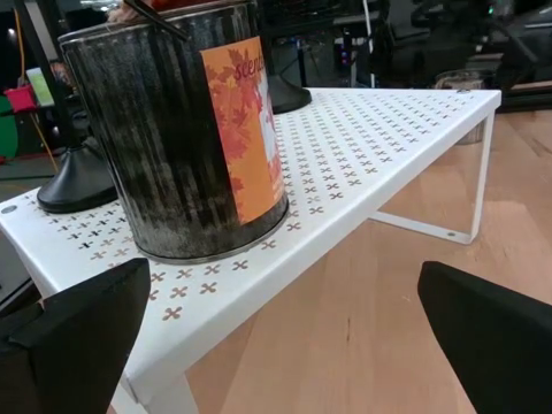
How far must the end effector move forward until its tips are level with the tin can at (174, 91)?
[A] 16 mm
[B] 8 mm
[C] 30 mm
[C]

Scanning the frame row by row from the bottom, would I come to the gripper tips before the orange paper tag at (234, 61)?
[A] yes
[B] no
[A]

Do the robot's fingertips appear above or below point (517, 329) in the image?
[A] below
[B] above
[B]

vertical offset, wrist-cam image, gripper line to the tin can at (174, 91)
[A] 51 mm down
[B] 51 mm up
[B]

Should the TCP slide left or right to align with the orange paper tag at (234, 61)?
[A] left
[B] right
[A]

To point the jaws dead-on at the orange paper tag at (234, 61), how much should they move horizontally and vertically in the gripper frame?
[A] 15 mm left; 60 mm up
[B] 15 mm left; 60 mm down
[A]

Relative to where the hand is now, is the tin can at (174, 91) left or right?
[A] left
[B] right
[A]

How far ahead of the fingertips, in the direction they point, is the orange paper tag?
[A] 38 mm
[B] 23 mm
[A]

